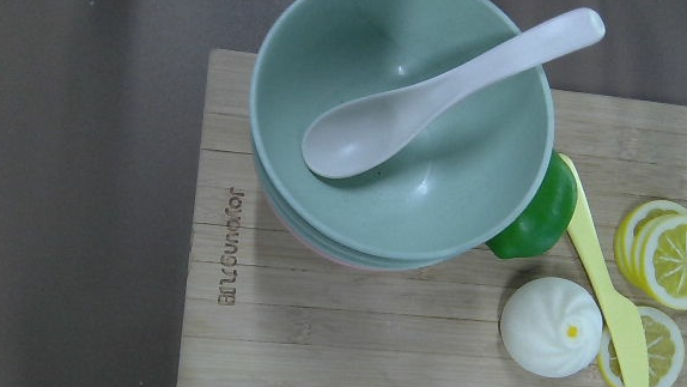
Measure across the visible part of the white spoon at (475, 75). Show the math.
Actual size: about 14.9 cm
Edge pixels: (305, 161), (597, 15)
Size in the image = sqrt((597 - 305)^2 + (161 - 15)^2) = 326 px
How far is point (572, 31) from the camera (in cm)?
24.6
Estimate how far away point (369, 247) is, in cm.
23.6
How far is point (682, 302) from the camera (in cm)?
35.0
